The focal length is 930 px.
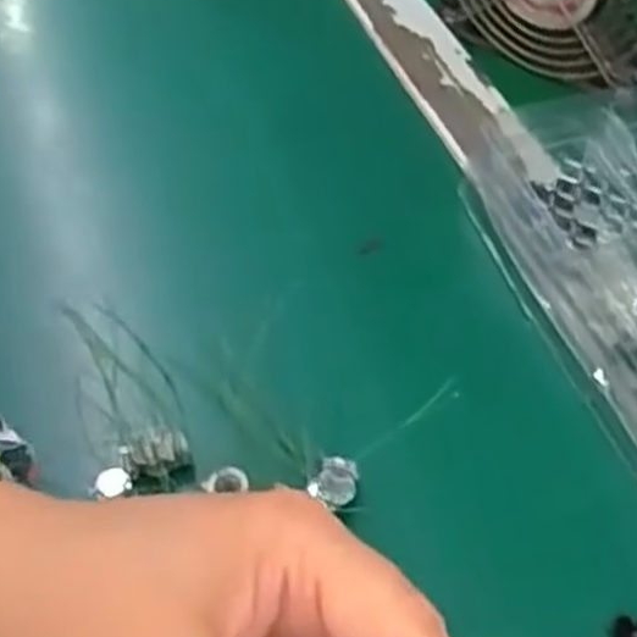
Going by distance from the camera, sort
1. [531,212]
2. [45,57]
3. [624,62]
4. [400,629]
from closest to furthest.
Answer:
[400,629], [531,212], [624,62], [45,57]

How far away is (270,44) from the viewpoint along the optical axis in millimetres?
601

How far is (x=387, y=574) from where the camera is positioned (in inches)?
8.56

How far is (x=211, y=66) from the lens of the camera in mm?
618

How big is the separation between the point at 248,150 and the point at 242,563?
479 millimetres

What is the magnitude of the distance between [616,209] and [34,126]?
0.429m

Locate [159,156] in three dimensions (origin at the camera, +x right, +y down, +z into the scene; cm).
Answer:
(-11.4, -11.8, 66.7)

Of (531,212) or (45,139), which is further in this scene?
(45,139)

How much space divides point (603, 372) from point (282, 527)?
0.575 feet

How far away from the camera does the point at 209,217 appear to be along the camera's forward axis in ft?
2.273

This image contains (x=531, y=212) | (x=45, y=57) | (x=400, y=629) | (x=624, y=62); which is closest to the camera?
(x=400, y=629)

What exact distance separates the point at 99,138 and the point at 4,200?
0.086 meters

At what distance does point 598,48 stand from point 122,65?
1.068 ft

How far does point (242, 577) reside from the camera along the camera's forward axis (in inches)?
8.40

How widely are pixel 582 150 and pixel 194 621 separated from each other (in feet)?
0.875

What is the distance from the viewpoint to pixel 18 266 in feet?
2.296

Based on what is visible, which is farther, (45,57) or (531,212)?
(45,57)

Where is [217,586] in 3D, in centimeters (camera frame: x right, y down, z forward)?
(-2.1, 5.6, 21.2)

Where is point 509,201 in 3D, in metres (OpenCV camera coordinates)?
(0.080, -0.049, 0.383)

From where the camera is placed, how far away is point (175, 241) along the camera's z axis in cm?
70.2

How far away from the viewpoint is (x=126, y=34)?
0.601 metres

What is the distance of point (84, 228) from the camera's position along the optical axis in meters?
0.695

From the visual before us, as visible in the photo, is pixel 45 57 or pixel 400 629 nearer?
pixel 400 629
